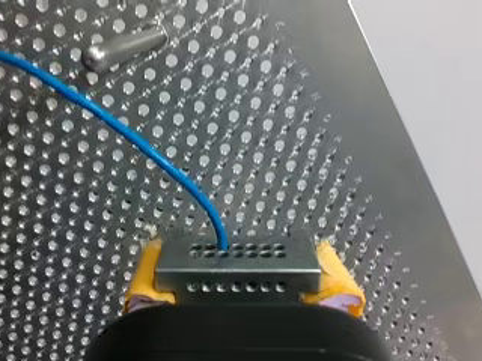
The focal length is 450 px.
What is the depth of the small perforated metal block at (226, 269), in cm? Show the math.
Actual size: about 3.9 cm
Edge pixels: (157, 268), (319, 272)
Size in the image = sqrt((319 - 157)^2 + (272 - 268)^2) = 162 px
Depth = focal length * actual size / size in the image = 450 * 3.9 / 162 = 10.8 cm
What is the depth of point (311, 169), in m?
0.376
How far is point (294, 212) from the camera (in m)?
0.395
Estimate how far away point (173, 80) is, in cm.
35.1
